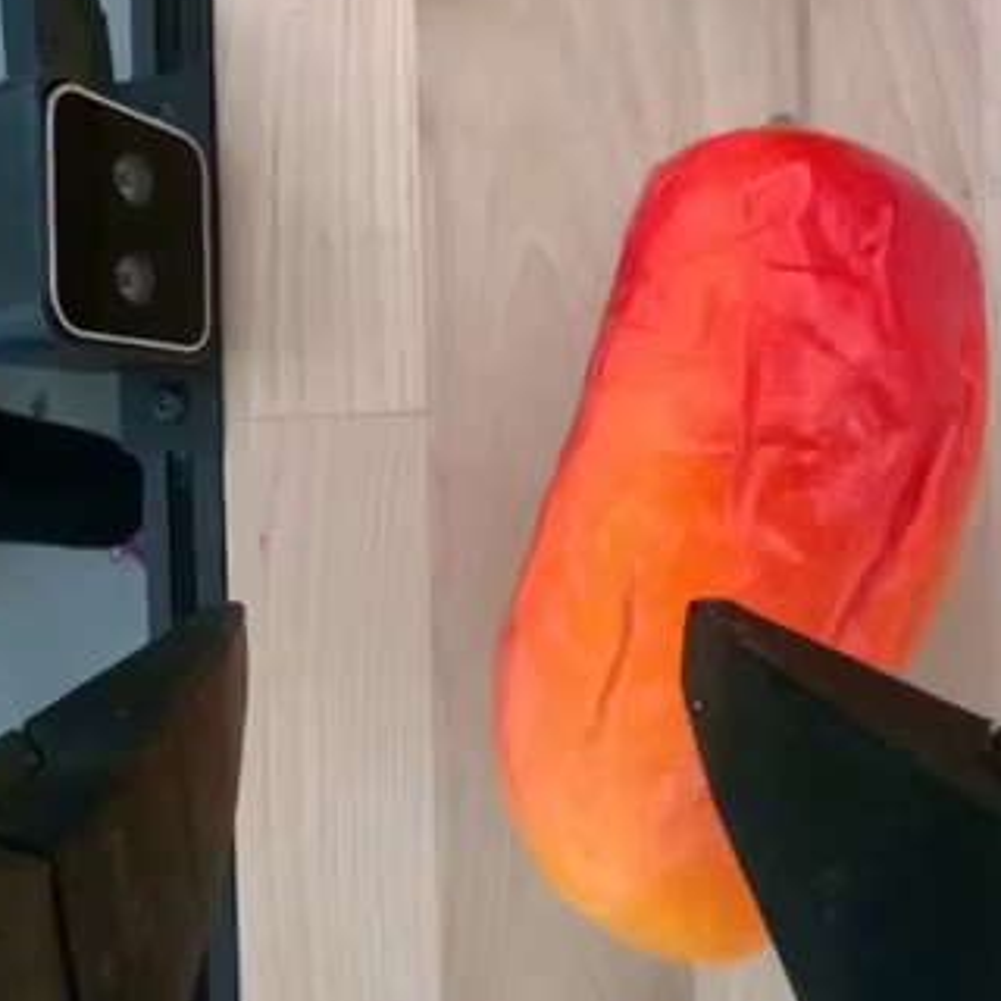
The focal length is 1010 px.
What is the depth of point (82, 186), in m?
0.170
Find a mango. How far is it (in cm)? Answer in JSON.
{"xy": [752, 527], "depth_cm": 12.5}
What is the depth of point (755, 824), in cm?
8.9
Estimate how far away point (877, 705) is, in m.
0.076
